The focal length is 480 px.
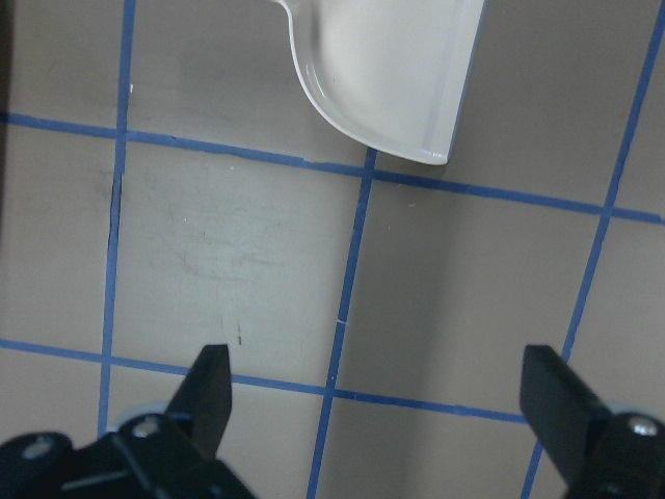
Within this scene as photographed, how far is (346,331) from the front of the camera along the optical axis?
1.593ft

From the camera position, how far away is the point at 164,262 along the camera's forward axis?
1.551ft

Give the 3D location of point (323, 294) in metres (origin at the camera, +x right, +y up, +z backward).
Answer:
(-0.013, -0.046, -0.480)

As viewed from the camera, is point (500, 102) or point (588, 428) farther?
point (500, 102)

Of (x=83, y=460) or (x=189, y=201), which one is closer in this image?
(x=83, y=460)

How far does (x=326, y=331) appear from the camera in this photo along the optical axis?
1.593ft

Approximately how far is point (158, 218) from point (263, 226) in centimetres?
10.2

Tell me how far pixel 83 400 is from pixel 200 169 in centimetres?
26.6

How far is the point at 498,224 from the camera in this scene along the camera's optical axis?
0.47 metres

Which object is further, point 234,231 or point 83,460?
point 234,231

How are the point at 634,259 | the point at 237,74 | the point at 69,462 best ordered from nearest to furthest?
the point at 69,462 → the point at 237,74 → the point at 634,259

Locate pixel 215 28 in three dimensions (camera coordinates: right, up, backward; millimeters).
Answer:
(-112, 203, -443)

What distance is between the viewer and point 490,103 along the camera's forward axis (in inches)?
17.99

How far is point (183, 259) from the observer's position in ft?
1.55

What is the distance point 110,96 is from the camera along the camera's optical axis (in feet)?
1.47

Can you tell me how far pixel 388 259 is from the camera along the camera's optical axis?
1.562 ft

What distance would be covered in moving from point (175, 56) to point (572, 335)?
1.557ft

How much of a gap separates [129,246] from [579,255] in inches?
17.52

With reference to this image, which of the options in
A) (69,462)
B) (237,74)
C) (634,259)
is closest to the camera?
(69,462)

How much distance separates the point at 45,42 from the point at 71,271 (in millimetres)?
216

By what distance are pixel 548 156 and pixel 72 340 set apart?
50.5 centimetres

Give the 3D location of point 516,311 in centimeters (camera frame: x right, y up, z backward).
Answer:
(18.2, -6.4, -48.6)

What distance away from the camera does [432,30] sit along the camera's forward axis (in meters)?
0.44
